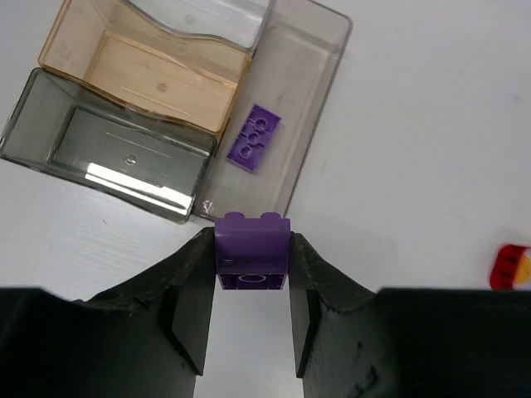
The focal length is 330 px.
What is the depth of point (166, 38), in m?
0.308
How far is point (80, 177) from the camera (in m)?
0.324
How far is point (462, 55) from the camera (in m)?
0.394
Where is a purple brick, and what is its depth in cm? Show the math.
Location: (250, 147)
Edge pixels: (240, 165), (268, 111)
Span in pixels = sqrt((268 - 240)^2 + (165 - 111)^2) = 61 px
Real span ≈ 6.2 cm
Distance = focal length * real span / span in pixels = 330 * 6.2 / 61 = 33.5 cm
